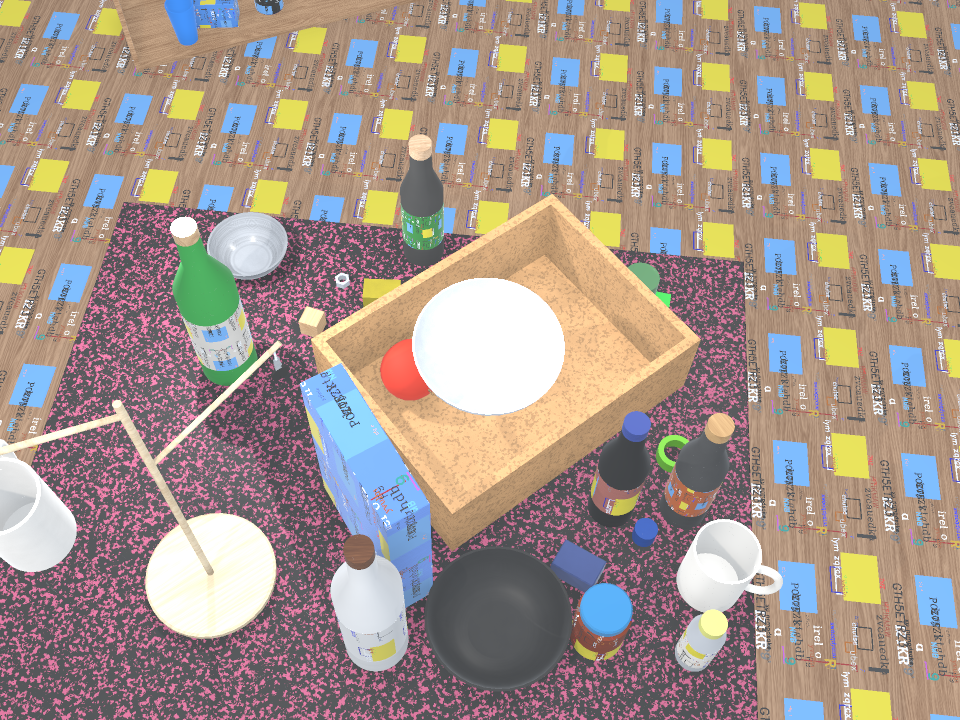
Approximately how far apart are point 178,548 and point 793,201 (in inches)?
69.98

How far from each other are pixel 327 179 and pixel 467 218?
1.160ft

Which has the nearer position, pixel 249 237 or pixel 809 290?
pixel 249 237

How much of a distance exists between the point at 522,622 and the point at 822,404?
3.965 feet

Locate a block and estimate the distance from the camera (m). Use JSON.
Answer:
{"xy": [312, 321], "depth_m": 1.482}

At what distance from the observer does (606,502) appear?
131.3 centimetres

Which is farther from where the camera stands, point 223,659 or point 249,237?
point 249,237

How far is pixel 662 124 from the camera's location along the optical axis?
2.68 m

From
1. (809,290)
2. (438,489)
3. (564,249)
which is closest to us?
(438,489)

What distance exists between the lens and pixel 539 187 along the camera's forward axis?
2564mm

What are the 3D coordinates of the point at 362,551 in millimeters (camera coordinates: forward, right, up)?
(1030, -113, -184)

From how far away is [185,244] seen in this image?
4.030 feet

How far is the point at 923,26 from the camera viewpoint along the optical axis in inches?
113.58

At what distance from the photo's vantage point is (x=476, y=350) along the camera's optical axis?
142.6 centimetres

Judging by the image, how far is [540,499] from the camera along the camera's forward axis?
1.39 meters

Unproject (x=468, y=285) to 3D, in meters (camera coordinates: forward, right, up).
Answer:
(1.420, -0.015, 0.099)

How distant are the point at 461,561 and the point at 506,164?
149.4 centimetres

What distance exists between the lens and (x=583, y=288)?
5.059 ft
